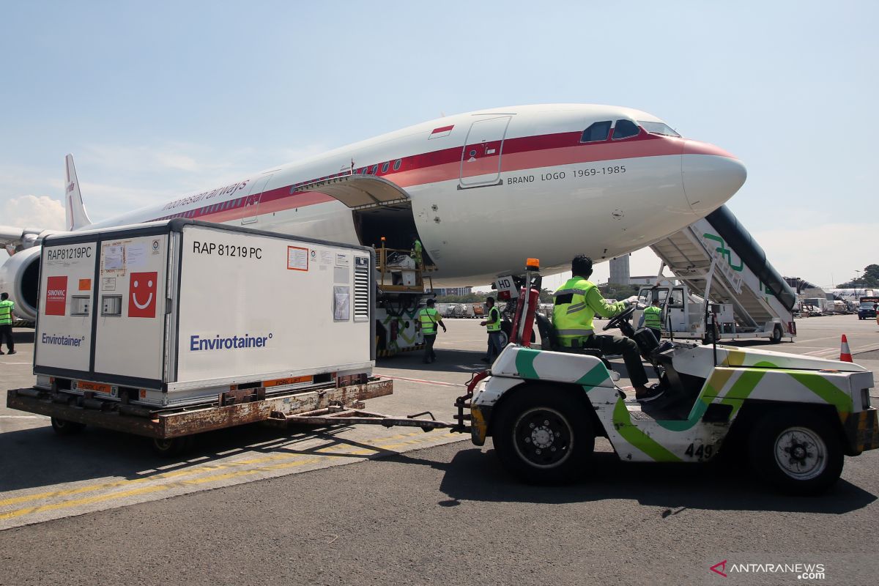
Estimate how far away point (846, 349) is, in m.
7.04
